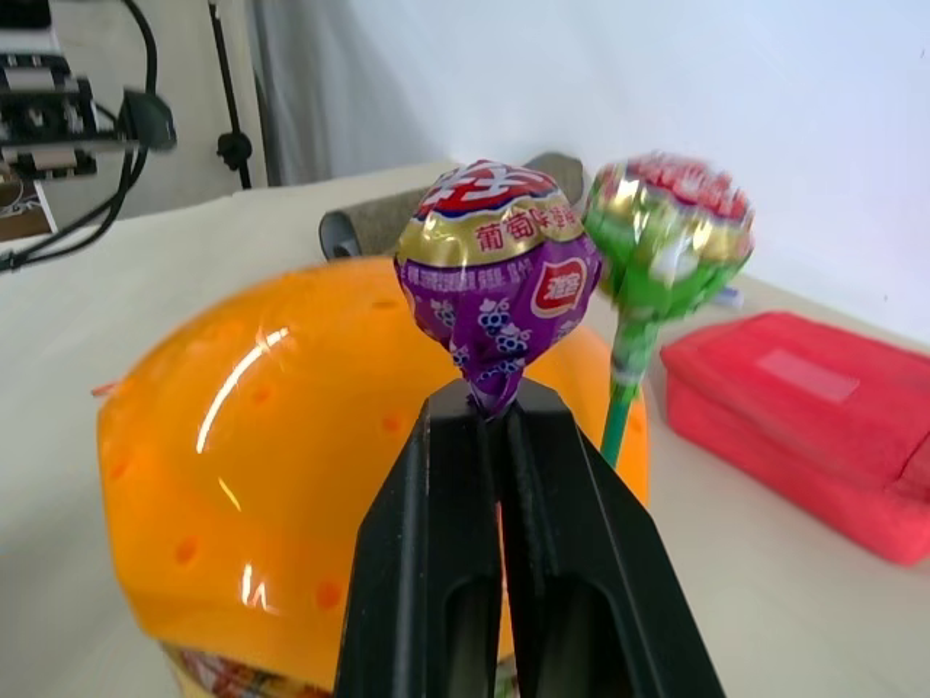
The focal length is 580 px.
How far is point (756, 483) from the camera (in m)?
0.38
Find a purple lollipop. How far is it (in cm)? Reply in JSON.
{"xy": [497, 278], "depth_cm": 7.3}
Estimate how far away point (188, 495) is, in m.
0.12
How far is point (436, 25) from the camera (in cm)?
88.6
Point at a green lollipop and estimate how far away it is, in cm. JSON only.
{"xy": [666, 227], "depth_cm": 8.4}
